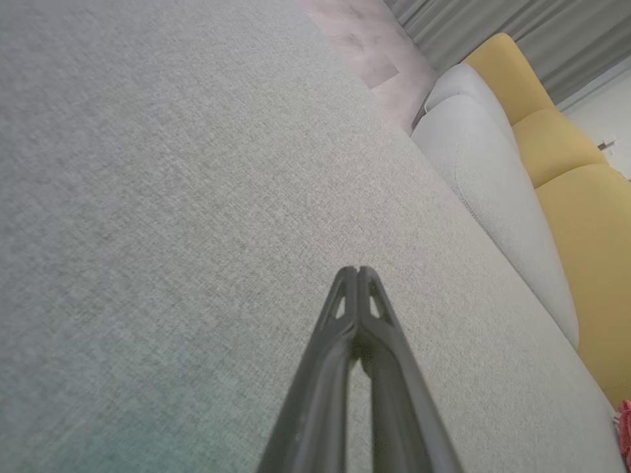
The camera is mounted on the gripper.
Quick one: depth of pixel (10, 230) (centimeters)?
10.8 cm

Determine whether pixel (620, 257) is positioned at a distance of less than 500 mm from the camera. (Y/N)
N

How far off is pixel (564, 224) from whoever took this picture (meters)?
1.101 m

